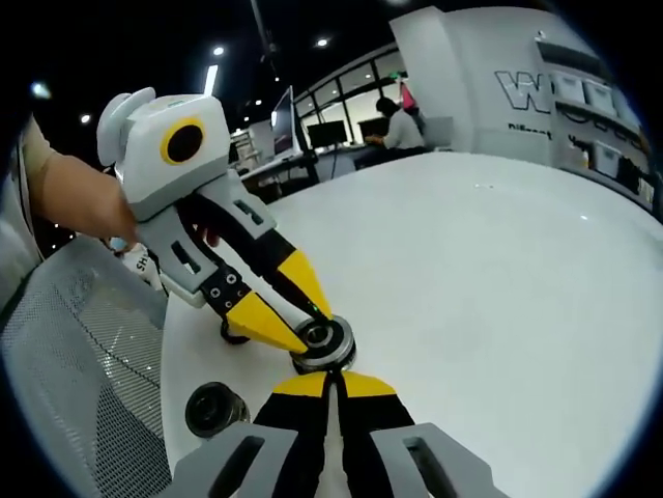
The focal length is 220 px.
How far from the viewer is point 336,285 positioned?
205 mm

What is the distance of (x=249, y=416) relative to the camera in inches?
4.19

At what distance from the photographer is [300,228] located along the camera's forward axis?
13.95 inches

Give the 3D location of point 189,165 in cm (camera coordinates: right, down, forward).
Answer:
(-8.3, -5.7, 9.6)

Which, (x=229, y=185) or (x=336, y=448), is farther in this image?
(x=229, y=185)

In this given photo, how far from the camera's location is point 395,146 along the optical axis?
1.834m

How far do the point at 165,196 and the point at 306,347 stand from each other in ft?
0.403

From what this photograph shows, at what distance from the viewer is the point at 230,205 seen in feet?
0.430

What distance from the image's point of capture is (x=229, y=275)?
11.2cm

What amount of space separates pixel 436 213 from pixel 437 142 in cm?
224.1

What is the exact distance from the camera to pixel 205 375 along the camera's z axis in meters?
0.140

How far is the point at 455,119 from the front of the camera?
160.4cm

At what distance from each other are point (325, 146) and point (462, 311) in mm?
2709

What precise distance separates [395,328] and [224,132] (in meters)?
0.173

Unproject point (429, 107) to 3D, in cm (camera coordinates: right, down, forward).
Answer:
(101.8, -167.6, 173.4)

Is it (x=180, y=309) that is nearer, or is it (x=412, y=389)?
(x=412, y=389)

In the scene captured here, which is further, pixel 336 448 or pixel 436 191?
pixel 436 191
